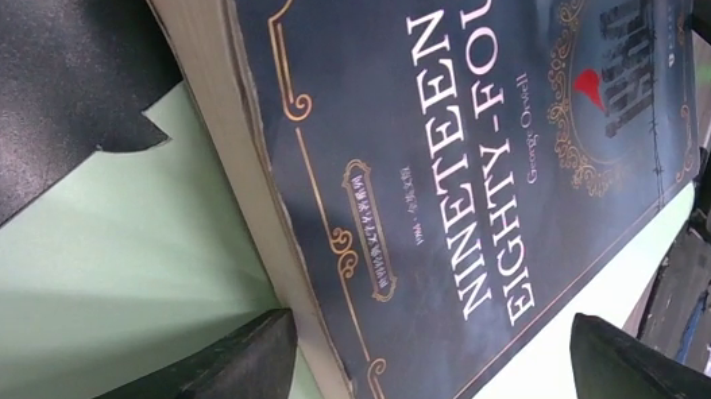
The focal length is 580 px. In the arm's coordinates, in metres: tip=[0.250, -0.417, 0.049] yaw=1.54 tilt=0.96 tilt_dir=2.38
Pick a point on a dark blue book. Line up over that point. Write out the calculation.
Dark blue book: at (437, 68)
Going straight down, the gripper lands at: (406, 312)
Error right in the picture ≈ 0.005 m
Error up in the picture ≈ 0.062 m
Picture right, in the arm's axes = (cos(yaw), sin(yaw)) = (cos(1.54), sin(1.54)) = (0.031, 1.000)
Picture up, in the arm's axes = (-sin(yaw), cos(yaw)) = (-1.000, 0.031)
Move = error right × picture right + error up × picture up = 0.005 × (0.031, 1.000) + 0.062 × (-1.000, 0.031) = (-0.062, 0.007) m
New position = tip + move = (0.250, -0.417) + (-0.062, 0.007) = (0.188, -0.410) m
Distance to move = √((-0.062)² + 0.007²) = 0.062 m
Lined up already (within 0.02 m)? 0.062 ≥ 0.02, so no
